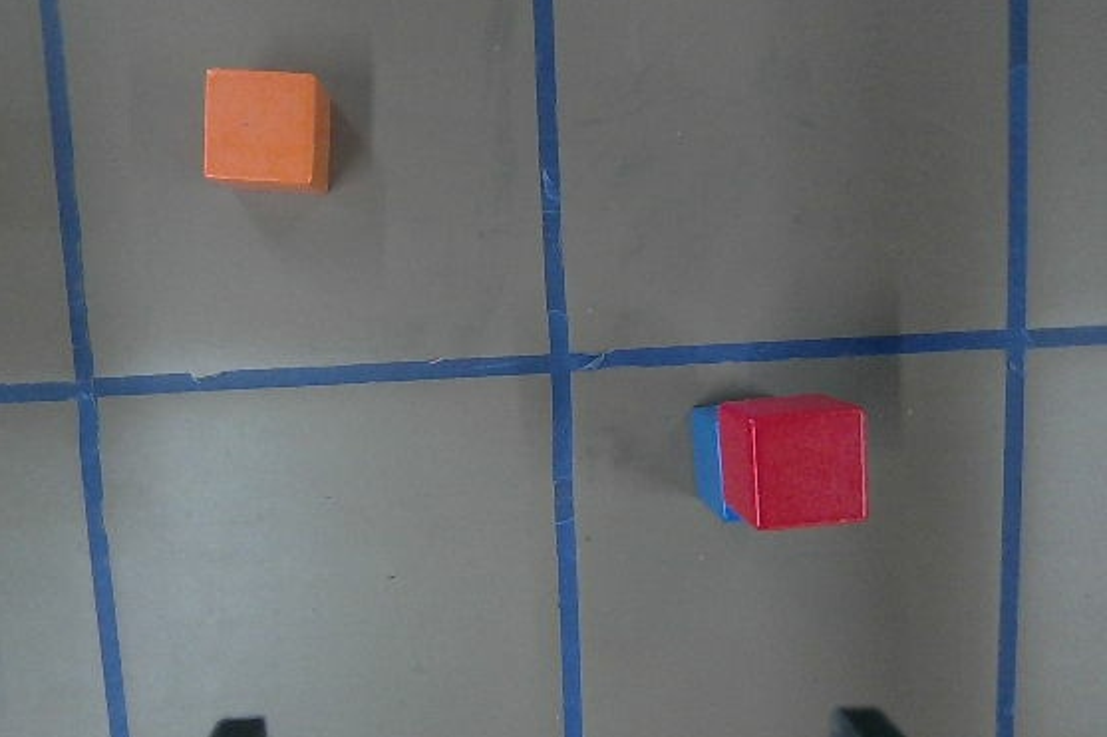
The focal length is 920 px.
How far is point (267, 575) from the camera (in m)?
0.489
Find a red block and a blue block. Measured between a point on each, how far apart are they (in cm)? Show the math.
Red block: pixel (795, 451), depth ≈ 38.5 cm
Blue block: pixel (706, 455), depth ≈ 45.6 cm
Difference across the image ≈ 2.1 cm
Depth difference = 45.6 - 38.5 = 7.1 cm
Distance = √(difference across the image² + depth difference²) = √(2.1² + 7.1²) = 7.4 cm
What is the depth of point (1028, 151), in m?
0.467
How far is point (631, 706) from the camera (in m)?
0.500
